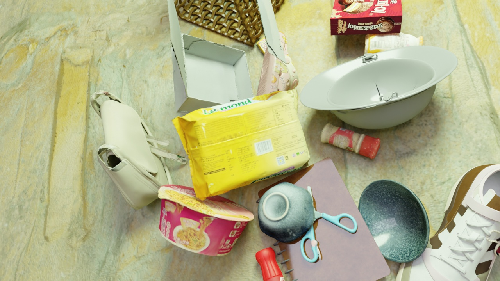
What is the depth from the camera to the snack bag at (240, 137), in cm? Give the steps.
Edges: (189, 160), (301, 124)
Actual span parallel to the image plane ≈ 21.3 cm
Apparent span = sqrt((301 - 189)^2 + (160 - 124)^2) = 118 px
Focal length ≈ 360 px
Depth = focal length * actual span / apparent span = 360 * 21.3 / 118 = 65.0 cm
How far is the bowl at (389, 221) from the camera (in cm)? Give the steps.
Edges: (376, 180), (416, 258)
Actual span parallel to the image plane ≈ 14.7 cm
Apparent span = sqrt((416 - 376)^2 + (258 - 180)^2) = 88 px
Depth = focal length * actual span / apparent span = 360 * 14.7 / 88 = 60.1 cm
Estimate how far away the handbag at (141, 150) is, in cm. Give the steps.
Edges: (90, 103), (172, 180)
Actual span parallel to the image plane ≈ 23.5 cm
Apparent span = sqrt((172 - 90)^2 + (180 - 103)^2) = 112 px
Depth = focal length * actual span / apparent span = 360 * 23.5 / 112 = 75.5 cm
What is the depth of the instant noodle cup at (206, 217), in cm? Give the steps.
Edges: (158, 190), (253, 219)
Actual span parallel to the image plane ≈ 18.0 cm
Apparent span = sqrt((253 - 158)^2 + (219 - 190)^2) = 99 px
Depth = focal length * actual span / apparent span = 360 * 18.0 / 99 = 65.5 cm
